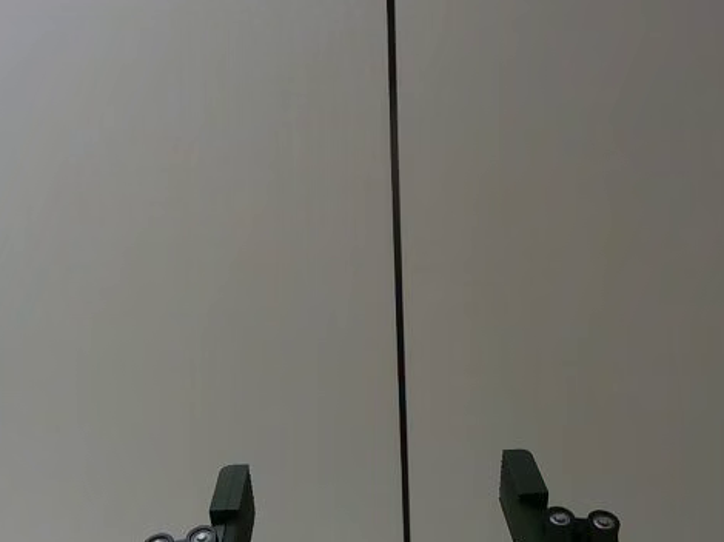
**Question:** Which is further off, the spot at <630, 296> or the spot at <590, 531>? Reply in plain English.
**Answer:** Farther: the spot at <630, 296>

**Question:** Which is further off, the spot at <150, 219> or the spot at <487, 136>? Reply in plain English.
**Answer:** Farther: the spot at <150, 219>

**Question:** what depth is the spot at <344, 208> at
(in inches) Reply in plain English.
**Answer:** Looks like 13.3 inches.

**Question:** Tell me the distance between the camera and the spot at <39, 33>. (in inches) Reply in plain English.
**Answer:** The spot at <39, 33> sits about 14.0 inches away.

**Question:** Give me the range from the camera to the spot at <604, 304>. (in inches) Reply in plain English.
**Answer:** 12.4 inches from the camera.

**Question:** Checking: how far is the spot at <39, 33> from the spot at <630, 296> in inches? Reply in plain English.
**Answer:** Roughly 14.2 inches in a straight line.

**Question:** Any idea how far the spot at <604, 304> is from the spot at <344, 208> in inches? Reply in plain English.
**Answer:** It comes to 5.8 inches.

